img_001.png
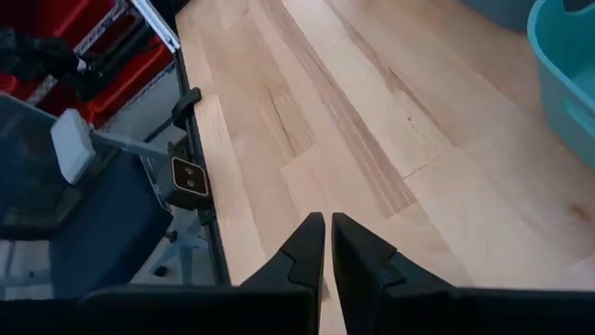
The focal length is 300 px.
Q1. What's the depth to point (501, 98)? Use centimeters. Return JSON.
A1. {"value_cm": 22.1}

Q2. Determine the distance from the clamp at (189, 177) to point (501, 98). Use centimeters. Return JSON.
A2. {"value_cm": 29.6}

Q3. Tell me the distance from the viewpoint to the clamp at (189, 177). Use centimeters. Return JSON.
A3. {"value_cm": 32.8}

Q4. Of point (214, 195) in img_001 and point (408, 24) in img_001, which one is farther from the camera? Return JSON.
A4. {"value": "point (214, 195) in img_001"}

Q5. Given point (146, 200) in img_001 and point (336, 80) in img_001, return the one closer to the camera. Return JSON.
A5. {"value": "point (336, 80) in img_001"}

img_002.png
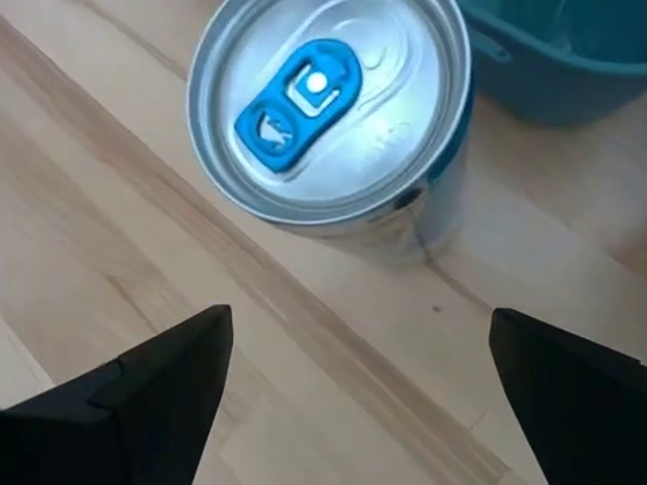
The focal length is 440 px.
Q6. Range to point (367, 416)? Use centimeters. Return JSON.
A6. {"value_cm": 19.8}

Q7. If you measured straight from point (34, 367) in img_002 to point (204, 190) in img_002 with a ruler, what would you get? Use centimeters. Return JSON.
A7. {"value_cm": 14.9}

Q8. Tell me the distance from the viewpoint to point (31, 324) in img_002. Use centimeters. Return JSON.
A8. {"value_cm": 26.0}

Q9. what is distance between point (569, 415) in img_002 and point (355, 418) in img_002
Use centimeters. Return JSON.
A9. {"value_cm": 13.5}

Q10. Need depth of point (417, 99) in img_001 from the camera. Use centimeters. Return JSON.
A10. {"value_cm": 25.6}

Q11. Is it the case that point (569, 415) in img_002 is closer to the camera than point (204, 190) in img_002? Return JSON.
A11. {"value": true}

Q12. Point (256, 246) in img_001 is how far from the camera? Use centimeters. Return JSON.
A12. {"value_cm": 28.8}

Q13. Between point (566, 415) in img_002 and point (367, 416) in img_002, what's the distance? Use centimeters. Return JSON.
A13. {"value_cm": 13.1}

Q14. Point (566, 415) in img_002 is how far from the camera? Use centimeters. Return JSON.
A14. {"value_cm": 7.8}

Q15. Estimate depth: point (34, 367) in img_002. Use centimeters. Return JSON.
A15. {"value_cm": 25.5}

